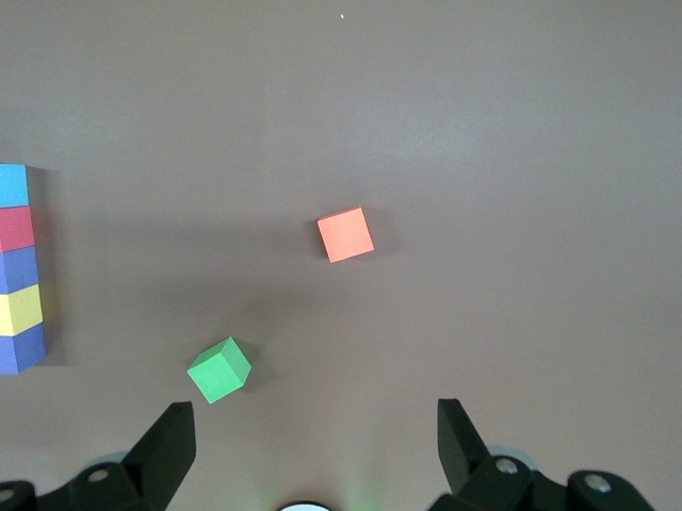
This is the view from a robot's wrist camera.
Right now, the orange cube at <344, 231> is 404 millimeters from the gripper tips.
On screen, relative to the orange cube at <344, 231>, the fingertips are lower.
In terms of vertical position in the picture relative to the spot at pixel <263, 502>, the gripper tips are further up.
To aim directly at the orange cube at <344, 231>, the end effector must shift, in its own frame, up.
